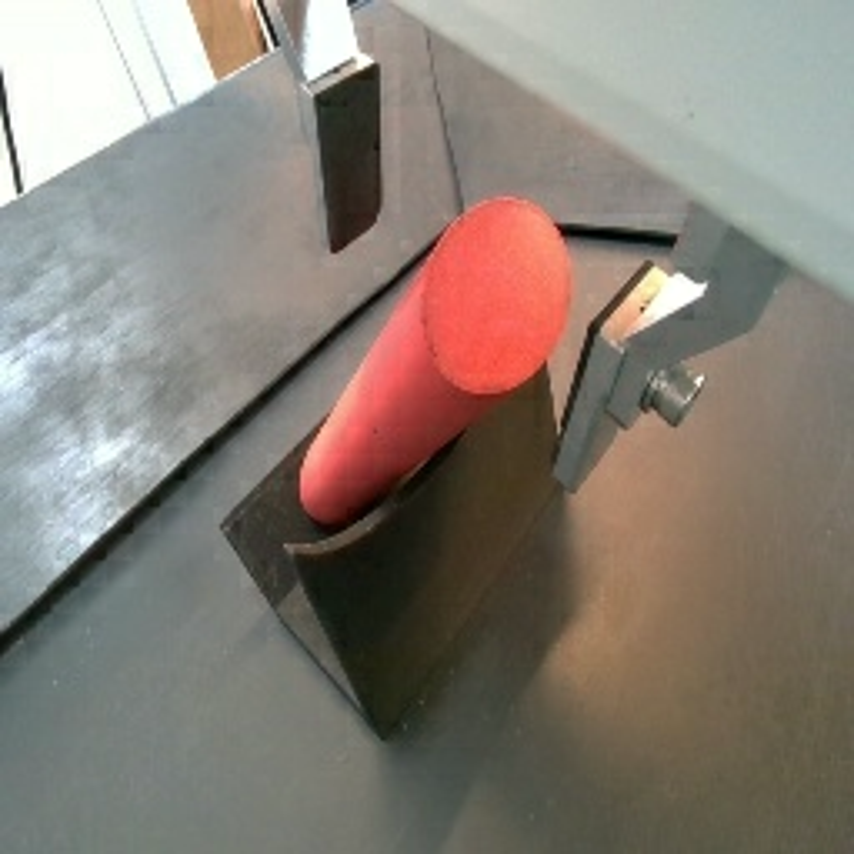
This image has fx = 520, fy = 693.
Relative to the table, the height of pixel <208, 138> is 12.3 cm.
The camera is 16.8 cm above the table.
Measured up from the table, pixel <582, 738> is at 0.0 cm.
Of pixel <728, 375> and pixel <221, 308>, pixel <728, 375> is lower.
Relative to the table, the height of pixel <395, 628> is 2.8 cm.
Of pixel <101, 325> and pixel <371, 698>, pixel <101, 325> is higher.
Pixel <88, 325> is 8.1 cm above the table.
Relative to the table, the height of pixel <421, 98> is 7.3 cm.
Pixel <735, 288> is 11.7 cm above the table.
